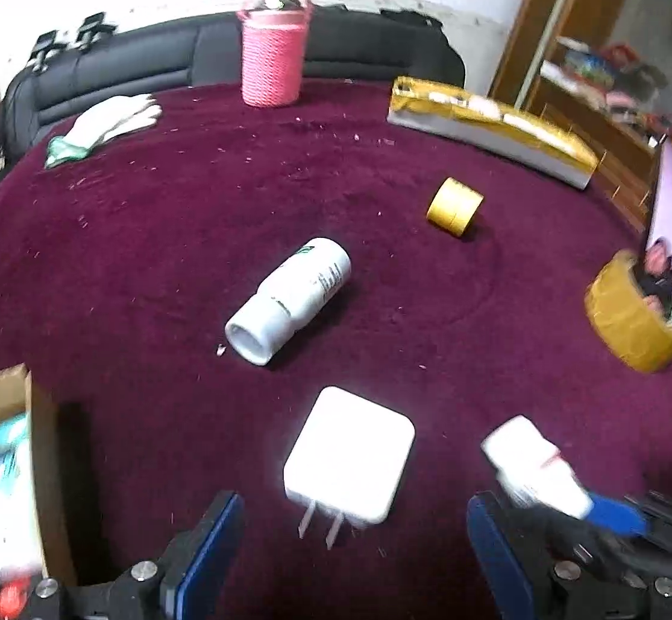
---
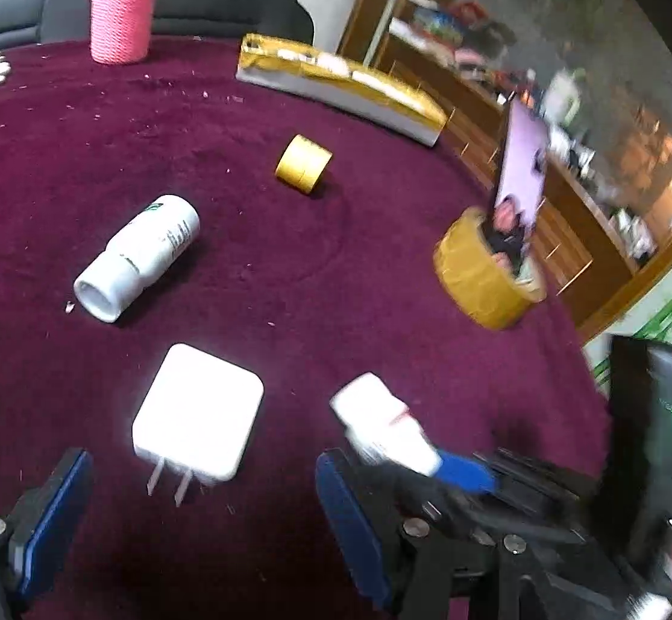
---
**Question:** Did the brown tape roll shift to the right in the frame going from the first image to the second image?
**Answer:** no

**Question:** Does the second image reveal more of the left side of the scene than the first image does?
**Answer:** no

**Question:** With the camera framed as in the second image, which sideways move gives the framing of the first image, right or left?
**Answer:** left

